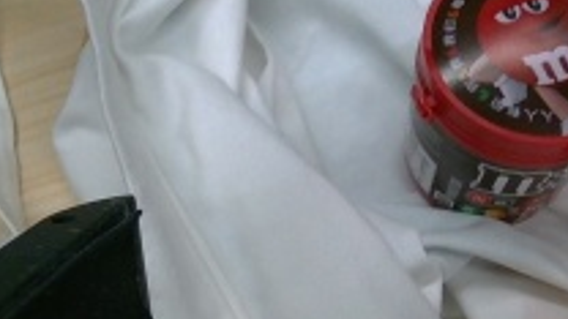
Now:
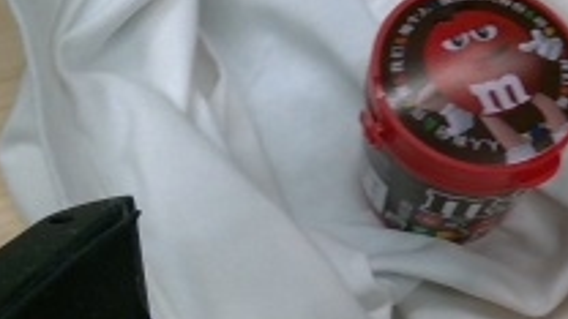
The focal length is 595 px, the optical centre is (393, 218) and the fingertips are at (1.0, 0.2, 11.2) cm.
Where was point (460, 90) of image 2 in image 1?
[514, 61]
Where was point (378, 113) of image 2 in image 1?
[430, 86]
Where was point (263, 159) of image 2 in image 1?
[310, 142]
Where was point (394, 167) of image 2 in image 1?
[446, 142]
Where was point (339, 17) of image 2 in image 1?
[384, 2]
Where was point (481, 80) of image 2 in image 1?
[535, 51]
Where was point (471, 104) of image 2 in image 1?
[524, 75]
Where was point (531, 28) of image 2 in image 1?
out of view
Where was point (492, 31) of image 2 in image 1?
[545, 3]
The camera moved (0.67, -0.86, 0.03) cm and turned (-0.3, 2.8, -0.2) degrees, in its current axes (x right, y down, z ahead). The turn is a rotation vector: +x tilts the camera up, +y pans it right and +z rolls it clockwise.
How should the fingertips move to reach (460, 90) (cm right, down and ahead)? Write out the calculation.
Same point in image 1: (514, 61)
Lens distortion: small
Without the rotation = (514, 61) rotated by (0.3, -2.8, 0.2) degrees = (485, 59)
Shift in y = 59 - 90 = -31 px
Pixels from centre = 59 - 218 = -159 px
Depth = (focal length * move down - pixels from centre * move ahead) / shift = (595 * (-0.86) - (-159) * 0.03) / (-31) = (-511.7 - (-4.77)) / (-31) = -506.93 / (-31) = 16.4 cm
Right of the camera = (x - centre x) * depth / focal length = (460 - 393) * 16.4 / 595 = 1.8 cm
Down from the camera = (y - centre y) * depth / focal length = (90 - 218) * 16.4 / 595 = -3.5 cm
Offset = (right, down, depth) - fingertips = (1.8, -3.5, 16.4) - (1.0, 0.2, 11.2) = (0.8, -3.7, 5.2) cm
Is that point where the fingertips would close? no
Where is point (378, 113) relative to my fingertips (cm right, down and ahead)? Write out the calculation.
Same point in image 1: (430, 86)
Lens distortion: small
Without the rotation = (430, 86) rotated by (0.3, -2.8, 0.2) degrees = (401, 83)
Shift in y = 83 - 113 = -30 px
Pixels from centre = 83 - 218 = -135 px
Depth = (focal length * move down - pixels from centre * move ahead) / shift = (595 * (-0.86) - (-135) * 0.03) / (-30) = (-511.7 - (-4.05)) / (-30) = -507.65 / (-30) = 16.9 cm
Right of the camera = (x - centre x) * depth / focal length = (378 - 393) * 16.9 / 595 = -0.4 cm
Down from the camera = (y - centre y) * depth / focal length = (113 - 218) * 16.9 / 595 = -3.0 cm
Offset = (right, down, depth) - fingertips = (-0.4, -3.0, 16.9) - (1.0, 0.2, 11.2) = (-1.4, -3.2, 5.7) cm
Is that point where the fingertips would close? no
